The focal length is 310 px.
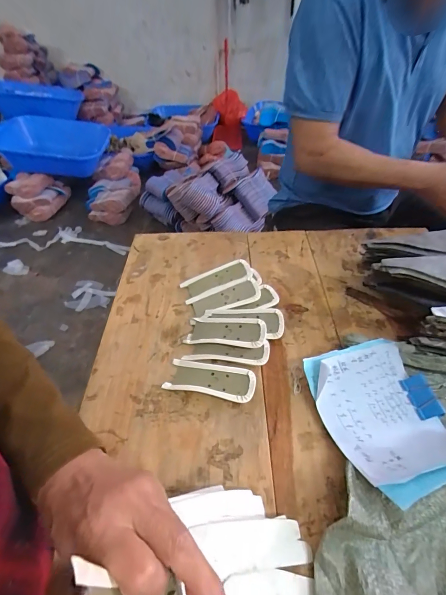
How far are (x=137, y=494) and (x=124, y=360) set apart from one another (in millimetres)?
255

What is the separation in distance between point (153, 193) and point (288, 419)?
1695mm

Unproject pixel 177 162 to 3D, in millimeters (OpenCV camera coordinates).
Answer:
(-320, -943, 2156)

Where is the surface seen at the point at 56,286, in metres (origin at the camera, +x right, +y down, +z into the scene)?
(-0.848, -0.058, 1.576)

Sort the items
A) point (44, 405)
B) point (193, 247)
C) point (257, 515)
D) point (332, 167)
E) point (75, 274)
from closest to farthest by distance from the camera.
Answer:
point (44, 405), point (257, 515), point (193, 247), point (332, 167), point (75, 274)

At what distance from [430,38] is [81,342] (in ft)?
4.739

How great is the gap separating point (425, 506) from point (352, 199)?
726mm

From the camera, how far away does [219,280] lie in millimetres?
517

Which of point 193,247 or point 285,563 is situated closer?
point 285,563

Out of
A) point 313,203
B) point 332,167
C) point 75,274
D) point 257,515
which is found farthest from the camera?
point 75,274

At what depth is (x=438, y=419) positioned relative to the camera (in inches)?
14.53

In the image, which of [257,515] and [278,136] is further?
[278,136]

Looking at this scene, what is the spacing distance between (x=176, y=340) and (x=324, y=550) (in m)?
0.291

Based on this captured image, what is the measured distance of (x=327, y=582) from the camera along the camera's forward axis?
0.275 metres

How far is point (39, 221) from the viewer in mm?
1898

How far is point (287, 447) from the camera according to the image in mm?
359

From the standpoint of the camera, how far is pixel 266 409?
389 millimetres

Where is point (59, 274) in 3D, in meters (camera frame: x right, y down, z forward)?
(-0.863, -0.124, 1.631)

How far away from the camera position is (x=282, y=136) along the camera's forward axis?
229.7 centimetres

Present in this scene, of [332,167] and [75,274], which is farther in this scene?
[75,274]

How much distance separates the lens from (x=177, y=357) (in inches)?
17.39

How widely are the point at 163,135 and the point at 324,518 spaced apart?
2.348m

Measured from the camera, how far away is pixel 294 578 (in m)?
0.281
